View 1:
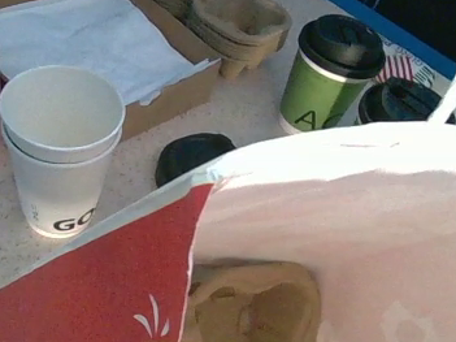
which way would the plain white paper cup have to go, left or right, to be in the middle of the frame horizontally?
right

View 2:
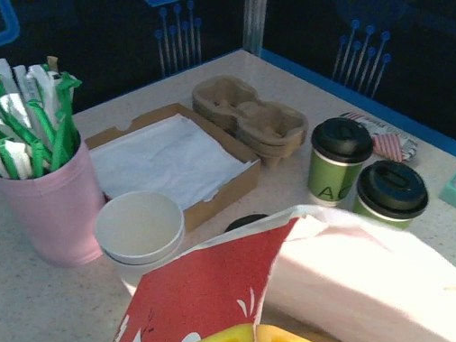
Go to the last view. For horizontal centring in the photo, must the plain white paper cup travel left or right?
right

